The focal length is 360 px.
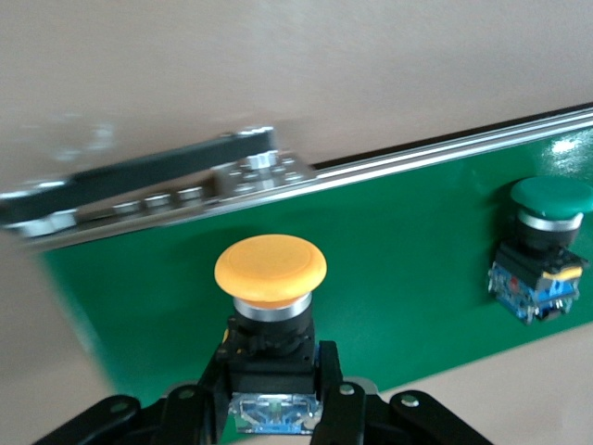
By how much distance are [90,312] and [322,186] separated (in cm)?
12.8

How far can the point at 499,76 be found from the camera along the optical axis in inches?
9.87

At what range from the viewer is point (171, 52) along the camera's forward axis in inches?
7.78

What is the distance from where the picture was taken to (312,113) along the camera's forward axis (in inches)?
9.02

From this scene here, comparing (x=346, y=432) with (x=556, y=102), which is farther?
(x=556, y=102)

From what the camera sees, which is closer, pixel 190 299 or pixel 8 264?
pixel 190 299

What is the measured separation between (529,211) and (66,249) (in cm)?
23.2

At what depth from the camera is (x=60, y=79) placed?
0.19 metres

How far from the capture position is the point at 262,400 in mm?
133

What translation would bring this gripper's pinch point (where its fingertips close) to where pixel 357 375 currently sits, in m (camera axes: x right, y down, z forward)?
(0.046, 0.030, 0.056)

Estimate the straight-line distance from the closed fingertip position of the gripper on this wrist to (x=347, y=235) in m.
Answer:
0.07

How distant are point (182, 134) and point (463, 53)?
0.19 meters

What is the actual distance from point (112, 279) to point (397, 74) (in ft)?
0.68

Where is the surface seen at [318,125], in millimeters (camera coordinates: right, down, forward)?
(12, -65, 233)

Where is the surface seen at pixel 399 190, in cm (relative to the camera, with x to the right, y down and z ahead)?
(5.2, -1.9, 18.4)

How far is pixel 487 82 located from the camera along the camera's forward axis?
0.25 metres

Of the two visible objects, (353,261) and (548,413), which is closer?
(353,261)

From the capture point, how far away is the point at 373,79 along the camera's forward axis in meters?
0.23

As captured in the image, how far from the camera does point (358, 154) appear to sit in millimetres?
247

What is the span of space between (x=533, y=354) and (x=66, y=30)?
0.48m

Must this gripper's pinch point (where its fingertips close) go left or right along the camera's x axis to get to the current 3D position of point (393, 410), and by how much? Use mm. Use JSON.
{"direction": "right", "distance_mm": 39}

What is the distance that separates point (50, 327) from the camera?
0.791 feet

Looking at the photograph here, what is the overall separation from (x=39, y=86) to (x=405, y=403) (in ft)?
0.75

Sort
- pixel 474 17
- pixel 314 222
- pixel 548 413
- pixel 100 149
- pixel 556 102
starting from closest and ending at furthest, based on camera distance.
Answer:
pixel 314 222
pixel 100 149
pixel 474 17
pixel 556 102
pixel 548 413

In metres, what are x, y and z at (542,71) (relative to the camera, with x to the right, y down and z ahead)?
(0.176, -0.112, 0.258)

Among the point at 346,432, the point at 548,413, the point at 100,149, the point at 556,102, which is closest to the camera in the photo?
the point at 346,432

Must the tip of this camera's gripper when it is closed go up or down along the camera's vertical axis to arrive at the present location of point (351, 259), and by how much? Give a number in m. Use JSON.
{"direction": "up", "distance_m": 0.045}
